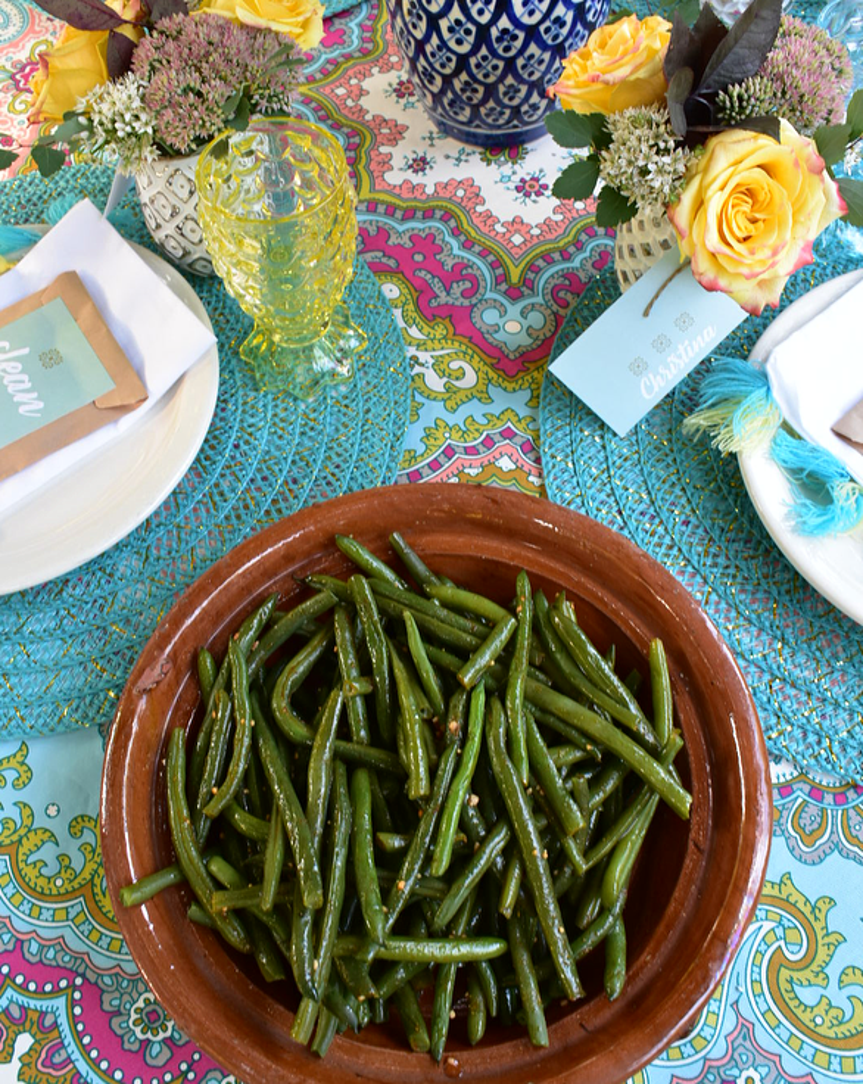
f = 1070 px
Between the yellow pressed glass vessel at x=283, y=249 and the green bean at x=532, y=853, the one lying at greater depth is the yellow pressed glass vessel.
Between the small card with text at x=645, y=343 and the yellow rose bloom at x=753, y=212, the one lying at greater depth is the small card with text.
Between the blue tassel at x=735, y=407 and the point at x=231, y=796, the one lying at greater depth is the blue tassel at x=735, y=407.
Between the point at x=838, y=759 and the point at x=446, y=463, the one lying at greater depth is the point at x=446, y=463.
